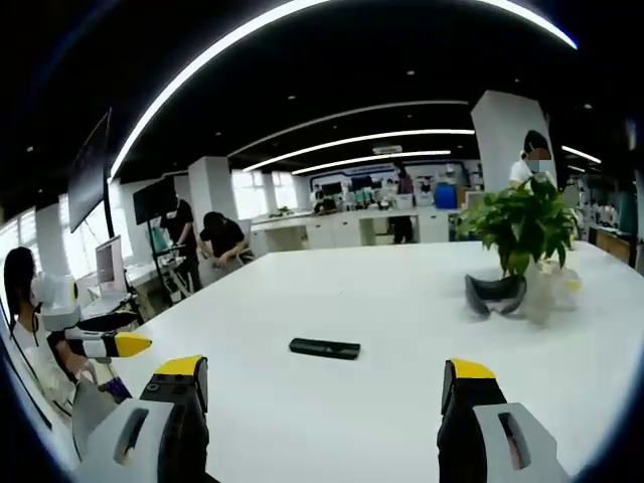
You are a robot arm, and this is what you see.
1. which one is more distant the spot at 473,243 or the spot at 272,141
the spot at 272,141
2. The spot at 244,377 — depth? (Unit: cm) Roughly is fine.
approximately 35 centimeters
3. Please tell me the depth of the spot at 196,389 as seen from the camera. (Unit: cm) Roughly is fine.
approximately 7 centimeters
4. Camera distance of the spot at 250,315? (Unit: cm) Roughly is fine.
approximately 61 centimeters
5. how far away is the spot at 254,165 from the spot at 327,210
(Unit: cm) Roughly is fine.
approximately 222 centimeters
